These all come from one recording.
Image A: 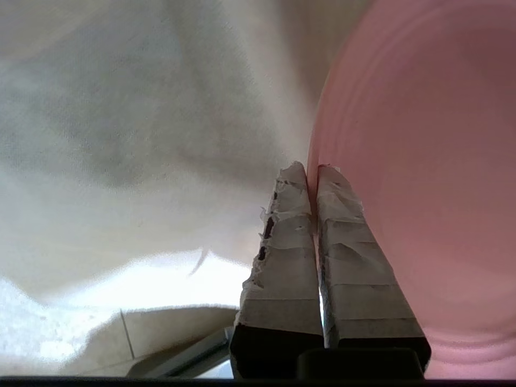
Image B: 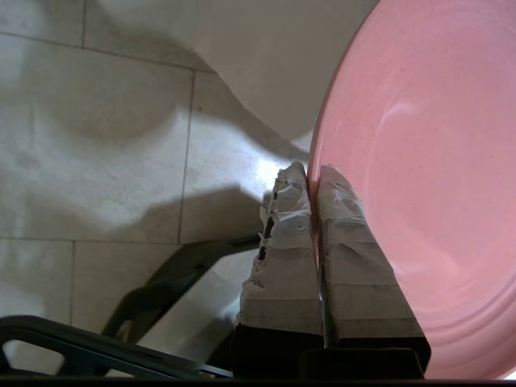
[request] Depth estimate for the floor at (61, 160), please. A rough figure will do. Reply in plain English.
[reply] Roughly 62 cm.
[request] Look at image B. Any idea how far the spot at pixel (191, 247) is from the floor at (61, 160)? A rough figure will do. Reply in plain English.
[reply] roughly 27 cm
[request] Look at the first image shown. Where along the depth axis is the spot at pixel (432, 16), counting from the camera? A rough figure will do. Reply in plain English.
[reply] It's about 16 cm away.
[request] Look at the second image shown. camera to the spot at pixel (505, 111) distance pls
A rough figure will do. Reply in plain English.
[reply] Estimated at 17 cm.
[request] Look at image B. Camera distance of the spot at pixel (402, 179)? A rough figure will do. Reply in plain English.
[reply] Depth: 17 cm.
